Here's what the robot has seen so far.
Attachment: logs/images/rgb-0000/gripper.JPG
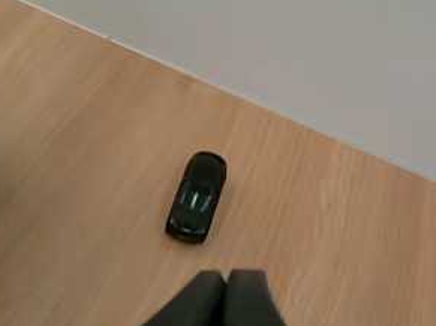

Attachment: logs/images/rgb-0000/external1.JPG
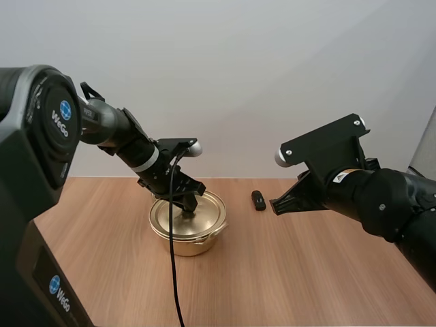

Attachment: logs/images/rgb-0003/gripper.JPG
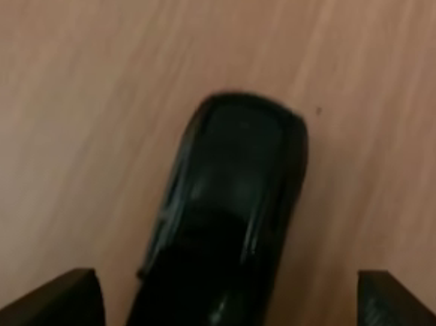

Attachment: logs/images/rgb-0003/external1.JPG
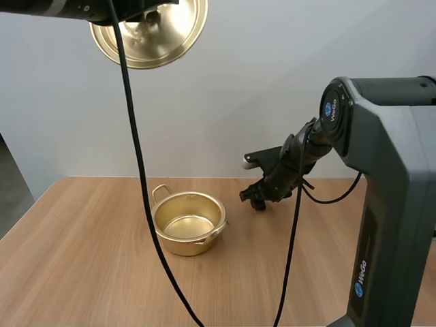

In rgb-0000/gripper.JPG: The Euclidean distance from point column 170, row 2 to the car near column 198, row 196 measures 15.7 centimetres.
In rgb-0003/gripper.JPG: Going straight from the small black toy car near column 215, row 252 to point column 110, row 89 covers 5.3 centimetres.
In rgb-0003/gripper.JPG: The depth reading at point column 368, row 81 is 14.2 centimetres.
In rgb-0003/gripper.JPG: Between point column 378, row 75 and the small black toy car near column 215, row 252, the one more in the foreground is the small black toy car near column 215, row 252.
